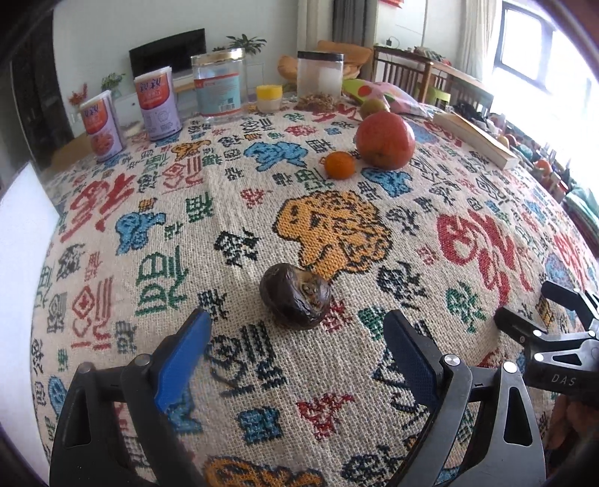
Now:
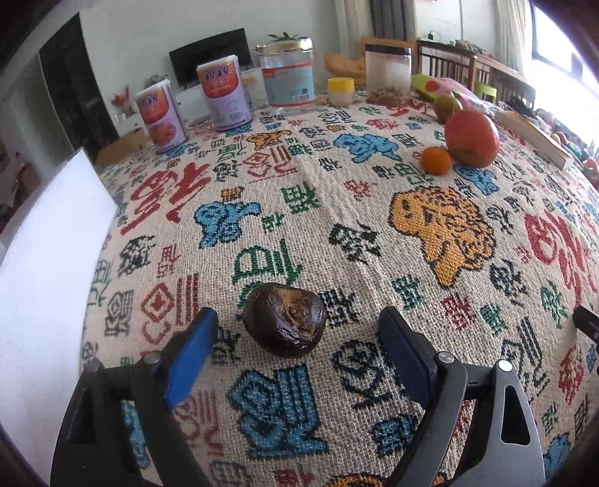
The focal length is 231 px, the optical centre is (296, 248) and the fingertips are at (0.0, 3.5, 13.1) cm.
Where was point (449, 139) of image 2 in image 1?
[359, 142]
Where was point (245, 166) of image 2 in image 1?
[163, 177]
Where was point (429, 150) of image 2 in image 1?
[332, 155]
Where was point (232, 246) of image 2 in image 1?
[139, 252]
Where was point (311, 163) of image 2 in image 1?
[217, 174]
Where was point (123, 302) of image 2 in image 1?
[59, 302]
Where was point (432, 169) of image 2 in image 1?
[334, 173]
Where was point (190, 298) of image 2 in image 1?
[106, 297]
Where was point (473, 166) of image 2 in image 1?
[385, 168]
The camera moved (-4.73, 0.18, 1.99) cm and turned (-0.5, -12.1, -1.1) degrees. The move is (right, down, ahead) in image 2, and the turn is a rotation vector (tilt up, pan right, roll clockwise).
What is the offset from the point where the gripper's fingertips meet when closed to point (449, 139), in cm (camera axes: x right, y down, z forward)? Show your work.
In image 1: (359, 142)
Lens distortion: too large to triangulate
Depth: about 18.5 cm
Right of the camera: about 16.2 cm
Down from the camera: about -11.5 cm
Offset = (right, down, depth) - fingertips = (16.2, -11.5, 18.5) - (0.0, 3.5, 13.1) = (16.2, -15.0, 5.4) cm
If I closed now, would that point be between the fingertips? no
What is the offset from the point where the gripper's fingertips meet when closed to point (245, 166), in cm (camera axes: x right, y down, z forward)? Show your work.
In image 1: (163, 177)
Lens distortion: too large to triangulate
Depth: about 23.4 cm
Right of the camera: about -5.5 cm
Down from the camera: about -8.8 cm
Offset = (right, down, depth) - fingertips = (-5.5, -8.8, 23.4) - (0.0, 3.5, 13.1) = (-5.5, -12.3, 10.3) cm
If I closed now, would that point be between the fingertips? no
